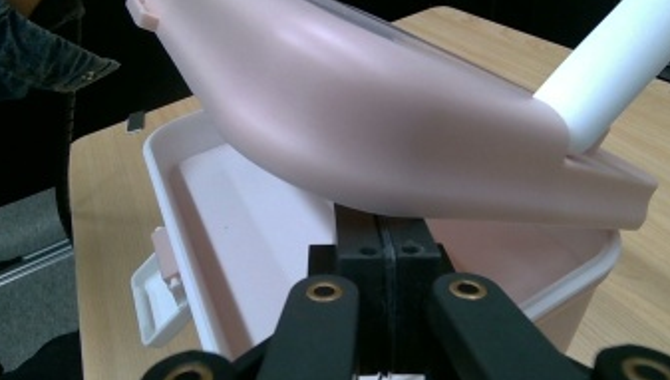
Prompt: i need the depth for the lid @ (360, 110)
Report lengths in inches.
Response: About 2.9 inches

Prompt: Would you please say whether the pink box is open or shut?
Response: Open

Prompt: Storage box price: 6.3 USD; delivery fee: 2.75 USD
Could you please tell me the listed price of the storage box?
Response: The storage box is priced at 6.3 USD.

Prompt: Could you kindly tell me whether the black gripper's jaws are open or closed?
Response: They are closed

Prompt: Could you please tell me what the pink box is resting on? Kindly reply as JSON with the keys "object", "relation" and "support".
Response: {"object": "pink box", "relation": "on", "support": "wooden table"}

